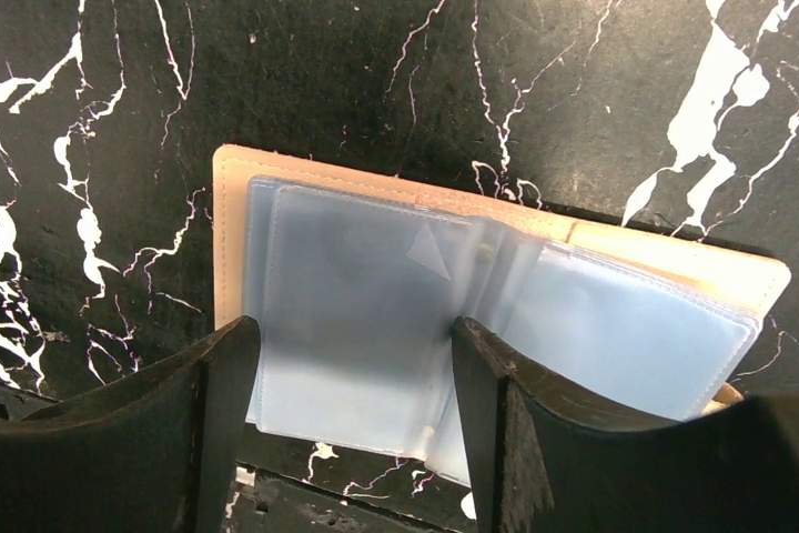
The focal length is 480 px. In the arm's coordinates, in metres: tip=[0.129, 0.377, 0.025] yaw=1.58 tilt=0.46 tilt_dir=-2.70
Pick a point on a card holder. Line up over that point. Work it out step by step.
Card holder: pixel (368, 269)
Where the gripper would land: (355, 323)
Offset right in the picture ≈ 0.005 m
Offset up in the picture ≈ 0.019 m
Picture right, in the arm's axes = (cos(yaw), sin(yaw)) = (cos(1.58), sin(1.58)) = (-0.009, 1.000)
Picture up, in the arm's axes = (-sin(yaw), cos(yaw)) = (-1.000, -0.009)
Move = offset right × picture right + offset up × picture up = 0.005 × (-0.009, 1.000) + 0.019 × (-1.000, -0.009) = (-0.019, 0.005) m
Goal = tip + move = (0.129, 0.377) + (-0.019, 0.005) = (0.110, 0.382) m
Length of the move = √((-0.019)² + 0.005²) = 0.01965 m
Lined up before moving (within 0.02 m)? 0.01965 < 0.02, so yes
